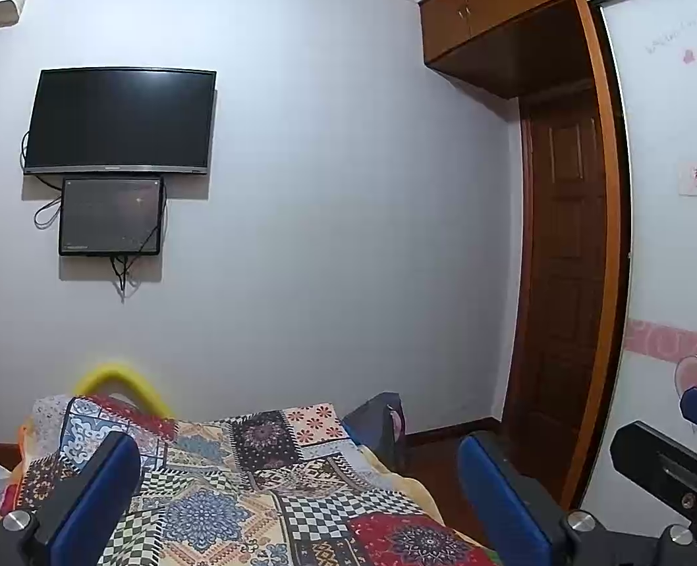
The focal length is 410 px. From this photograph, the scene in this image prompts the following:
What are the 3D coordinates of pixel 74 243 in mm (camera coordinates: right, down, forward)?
(-965, -166, 1200)

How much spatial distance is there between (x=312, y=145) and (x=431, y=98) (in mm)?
750

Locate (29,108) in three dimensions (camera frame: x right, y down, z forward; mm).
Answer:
(-1205, -736, 1114)

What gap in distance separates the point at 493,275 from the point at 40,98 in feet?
7.678

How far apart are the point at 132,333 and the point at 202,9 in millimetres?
1425

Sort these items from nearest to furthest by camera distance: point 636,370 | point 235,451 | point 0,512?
point 0,512
point 235,451
point 636,370

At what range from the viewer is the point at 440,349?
6.756 feet

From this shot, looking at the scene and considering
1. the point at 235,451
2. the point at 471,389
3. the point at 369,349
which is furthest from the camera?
the point at 471,389

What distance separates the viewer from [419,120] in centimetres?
190.7

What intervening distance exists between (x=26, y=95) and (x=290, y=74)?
113.0 cm

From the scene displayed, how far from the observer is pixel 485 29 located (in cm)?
148.5

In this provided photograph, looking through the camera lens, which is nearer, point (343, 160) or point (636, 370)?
point (636, 370)

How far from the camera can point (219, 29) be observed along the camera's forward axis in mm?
1440

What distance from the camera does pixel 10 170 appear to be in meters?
1.106

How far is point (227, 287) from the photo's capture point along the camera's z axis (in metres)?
1.545

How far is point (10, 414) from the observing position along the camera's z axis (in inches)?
44.83

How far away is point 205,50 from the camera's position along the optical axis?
1.423 metres

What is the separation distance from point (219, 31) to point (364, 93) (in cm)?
71.8

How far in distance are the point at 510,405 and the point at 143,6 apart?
2793mm

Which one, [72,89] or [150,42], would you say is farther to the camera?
[150,42]

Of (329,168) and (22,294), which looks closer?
(22,294)

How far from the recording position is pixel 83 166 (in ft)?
3.929

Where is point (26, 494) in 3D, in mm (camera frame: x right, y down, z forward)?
(-552, 359, 463)
